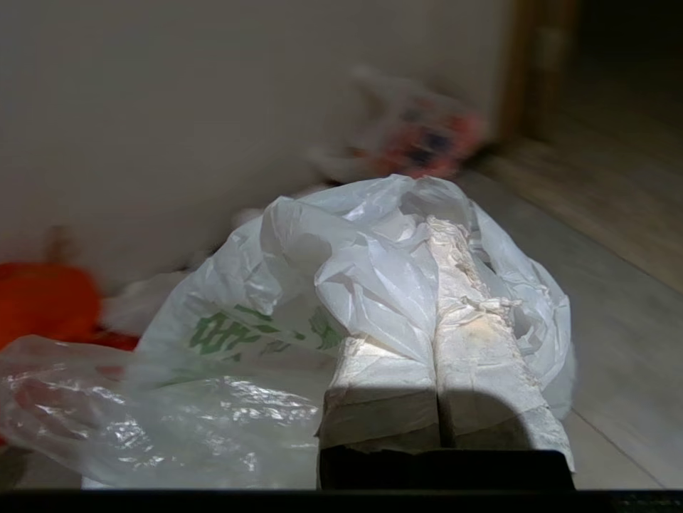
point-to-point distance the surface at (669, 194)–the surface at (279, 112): 0.965 m
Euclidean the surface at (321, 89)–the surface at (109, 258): 0.484 m
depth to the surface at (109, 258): 0.862 m
